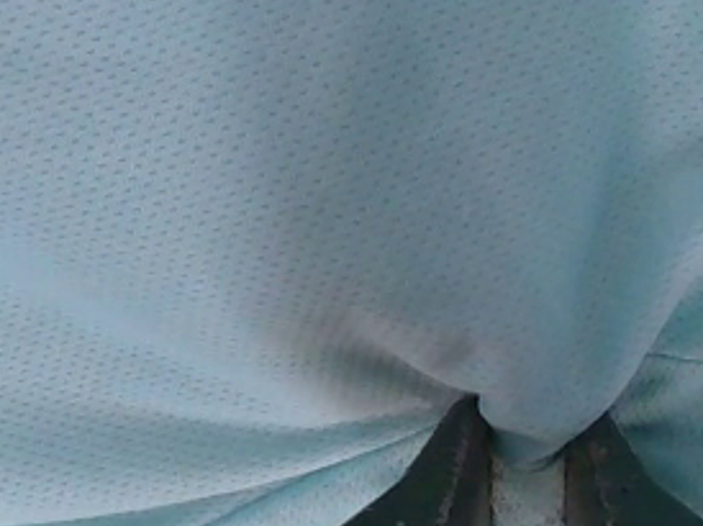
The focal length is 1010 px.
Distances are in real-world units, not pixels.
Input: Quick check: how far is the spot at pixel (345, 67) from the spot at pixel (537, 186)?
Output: 0.030 meters
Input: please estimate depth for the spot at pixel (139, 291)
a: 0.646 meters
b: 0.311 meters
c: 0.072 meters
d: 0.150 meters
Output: d: 0.150 meters
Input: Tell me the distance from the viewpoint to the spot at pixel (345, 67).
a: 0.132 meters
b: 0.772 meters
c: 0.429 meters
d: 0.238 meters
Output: a: 0.132 meters
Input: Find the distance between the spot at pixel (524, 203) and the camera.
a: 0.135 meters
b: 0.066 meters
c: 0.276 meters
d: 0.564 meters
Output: a: 0.135 meters
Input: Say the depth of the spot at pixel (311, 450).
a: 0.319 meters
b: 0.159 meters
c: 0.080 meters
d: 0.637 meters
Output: b: 0.159 meters
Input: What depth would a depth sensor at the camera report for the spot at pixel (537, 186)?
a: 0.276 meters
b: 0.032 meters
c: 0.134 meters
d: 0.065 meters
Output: c: 0.134 meters
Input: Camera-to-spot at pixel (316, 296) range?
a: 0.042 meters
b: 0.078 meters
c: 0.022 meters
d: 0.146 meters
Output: d: 0.146 meters
